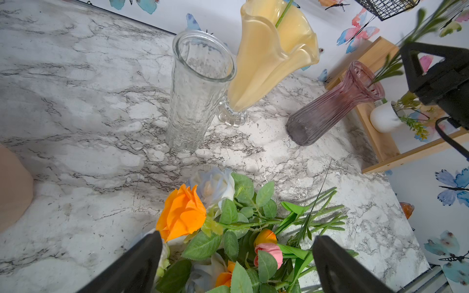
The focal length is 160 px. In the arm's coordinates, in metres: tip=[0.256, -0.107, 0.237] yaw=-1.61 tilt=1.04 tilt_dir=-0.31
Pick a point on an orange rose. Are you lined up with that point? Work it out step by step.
Orange rose: pixel (183, 216)
Spot straight below the gripper: (190, 245)
Error right in the picture ≈ -0.017 m
Error up in the picture ≈ 0.028 m
Picture right, in the arm's axes = (cos(yaw), sin(yaw)) = (cos(-1.61), sin(-1.61)) = (-0.039, -0.999)
Picture up, in the arm's axes = (-sin(yaw), cos(yaw)) = (0.999, -0.039)
Move = error right × picture right + error up × picture up = -0.017 × (-0.039, -0.999) + 0.028 × (0.999, -0.039) = (0.029, 0.016) m
Target = tip + move = (0.256, -0.107) + (0.029, 0.016) = (0.285, -0.091) m
Distance to move = √(0.029² + 0.016²) = 0.033 m
Lined up (within 0.02 m)? 0.033 ≥ 0.02, so no
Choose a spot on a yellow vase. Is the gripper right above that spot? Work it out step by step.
Yellow vase: pixel (276, 50)
Spot straight below the gripper: (190, 245)
Error right in the picture ≈ 0.059 m
Error up in the picture ≈ 0.214 m
Picture right, in the arm's axes = (cos(yaw), sin(yaw)) = (cos(-1.61), sin(-1.61)) = (-0.039, -0.999)
Picture up, in the arm's axes = (-sin(yaw), cos(yaw)) = (0.999, -0.039)
Move = error right × picture right + error up × picture up = 0.059 × (-0.039, -0.999) + 0.214 × (0.999, -0.039) = (0.211, -0.067) m
Target = tip + move = (0.256, -0.107) + (0.211, -0.067) = (0.467, -0.174) m
Distance to move = √(0.211² + (-0.067)²) = 0.221 m
Lined up (within 0.02 m)? 0.221 ≥ 0.02, so no
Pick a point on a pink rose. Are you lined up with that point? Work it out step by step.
Pink rose: pixel (269, 247)
Spot straight below the gripper: (190, 245)
Error right in the picture ≈ 0.118 m
Error up in the picture ≈ -0.002 m
Picture right, in the arm's axes = (cos(yaw), sin(yaw)) = (cos(-1.61), sin(-1.61)) = (-0.039, -0.999)
Picture up, in the arm's axes = (-sin(yaw), cos(yaw)) = (0.999, -0.039)
Move = error right × picture right + error up × picture up = 0.118 × (-0.039, -0.999) + (-0.002) × (0.999, -0.039) = (-0.007, -0.118) m
Target = tip + move = (0.256, -0.107) + (-0.007, -0.118) = (0.249, -0.225) m
Distance to move = √((-0.007)² + (-0.118)²) = 0.118 m
Lined up (within 0.02 m)? 0.118 ≥ 0.02, so no
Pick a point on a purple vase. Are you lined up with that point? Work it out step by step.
Purple vase: pixel (318, 116)
Spot straight below the gripper: (190, 245)
Error right in the picture ≈ 0.266 m
Error up in the picture ≈ 0.259 m
Picture right, in the arm's axes = (cos(yaw), sin(yaw)) = (cos(-1.61), sin(-1.61)) = (-0.039, -0.999)
Picture up, in the arm's axes = (-sin(yaw), cos(yaw)) = (0.999, -0.039)
Move = error right × picture right + error up × picture up = 0.266 × (-0.039, -0.999) + 0.259 × (0.999, -0.039) = (0.248, -0.276) m
Target = tip + move = (0.256, -0.107) + (0.248, -0.276) = (0.504, -0.383) m
Distance to move = √(0.248² + (-0.276)²) = 0.371 m
Lined up (within 0.02 m)? 0.371 ≥ 0.02, so no
